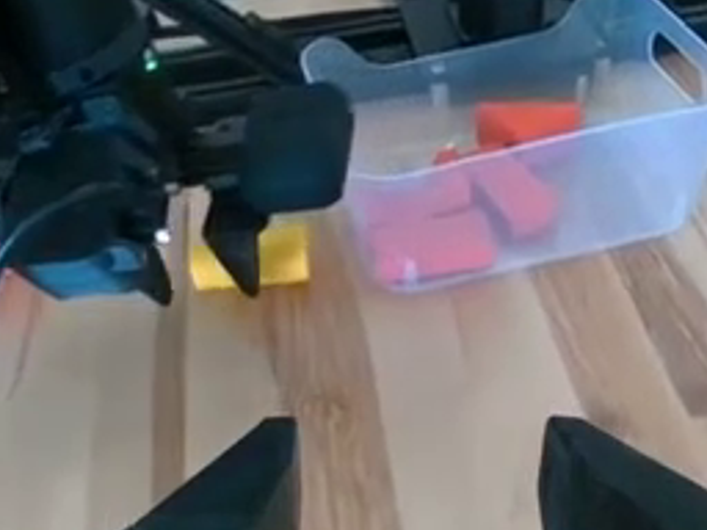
Depth comparison between the spot at pixel (479, 128) and the spot at pixel (37, 183): which is farther? Reply in plain English.
=> That would be the spot at pixel (479, 128).
How far does the camera sit from the spot at pixel (62, 473)? Reply in plain English.
=> The depth is 39.8 centimetres.
What's the distance from my viewpoint to the spot at pixel (357, 374)? Reply in plain English.
=> About 42.3 centimetres from the camera.
I'm wondering how far the spot at pixel (37, 183) is from the spot at pixel (158, 332). Reply in plain English.
=> Just about 14.1 centimetres.
Which one is farther, camera-wise: the spot at pixel (426, 288) or the spot at pixel (382, 23)? Reply in plain English.
=> The spot at pixel (382, 23) is further away.
Distance from the spot at pixel (426, 288) to the spot at pixel (357, 374)? Reply in plain English.
=> That's roughly 6.3 centimetres.
